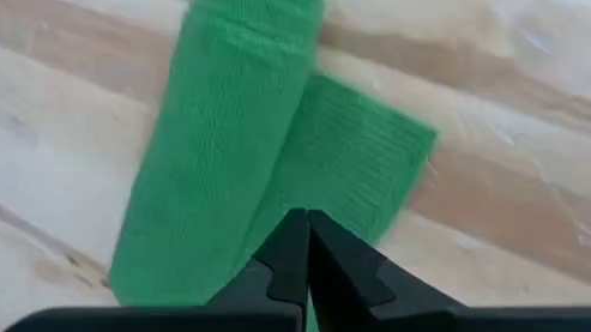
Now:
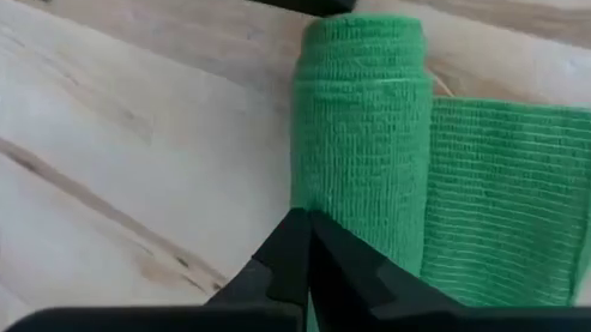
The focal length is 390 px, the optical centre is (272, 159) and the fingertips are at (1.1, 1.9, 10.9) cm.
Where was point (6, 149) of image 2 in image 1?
out of view
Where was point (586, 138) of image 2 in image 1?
[406, 143]
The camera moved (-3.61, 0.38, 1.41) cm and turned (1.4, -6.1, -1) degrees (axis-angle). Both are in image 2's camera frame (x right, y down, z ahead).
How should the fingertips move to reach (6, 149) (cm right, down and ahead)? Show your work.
Match in image 1: out of view, so can't triangulate
Depth ≈ 22.0 cm
Right of the camera ≈ -15.2 cm
Down from the camera ≈ -0.6 cm
From the fingertips = (right, down, depth) - fingertips = (-15.2, -0.6, 22.0) - (1.1, 1.9, 10.9) = (-16.3, -2.5, 11.1) cm
Between the fingers? no
